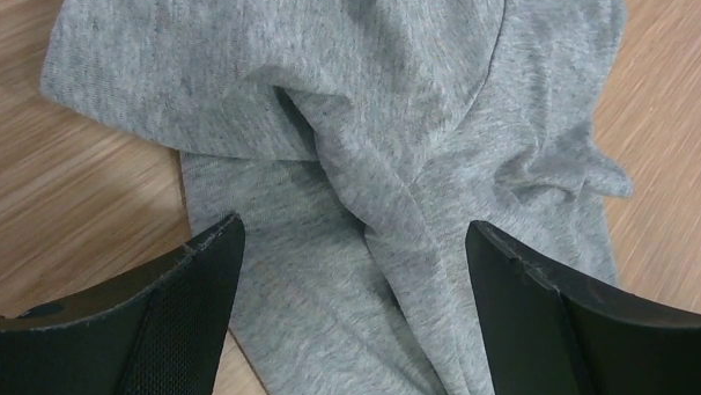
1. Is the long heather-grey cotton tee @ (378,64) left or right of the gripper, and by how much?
right: 0.3 inches
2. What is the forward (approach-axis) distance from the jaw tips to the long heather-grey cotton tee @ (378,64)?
roughly 2.4 inches
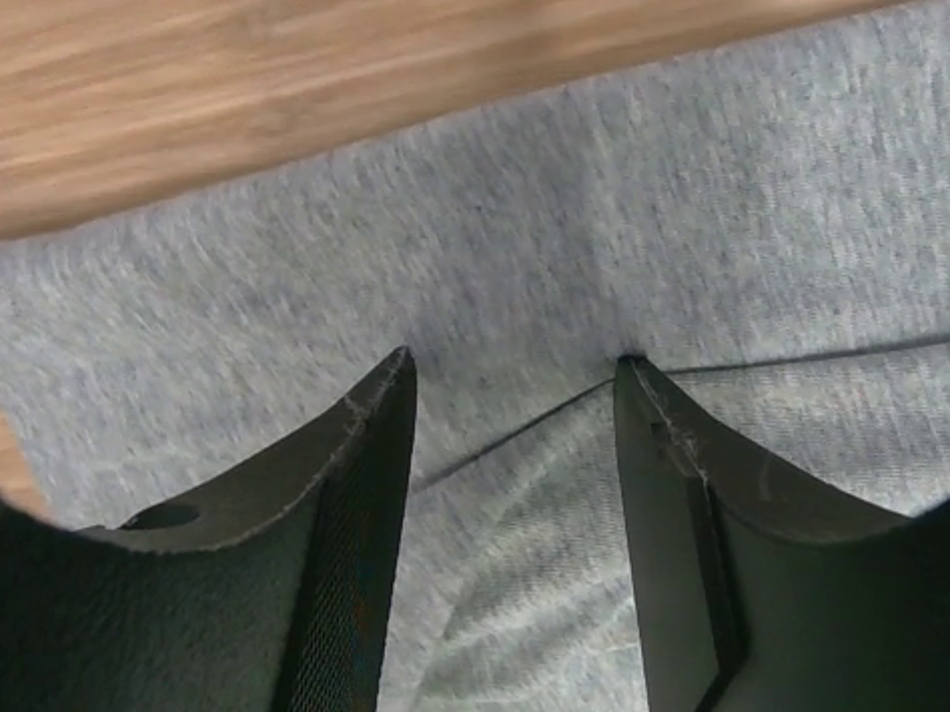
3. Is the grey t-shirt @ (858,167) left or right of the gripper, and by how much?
right: 2.3 inches
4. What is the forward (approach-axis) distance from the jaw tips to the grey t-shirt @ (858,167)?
roughly 0.6 inches
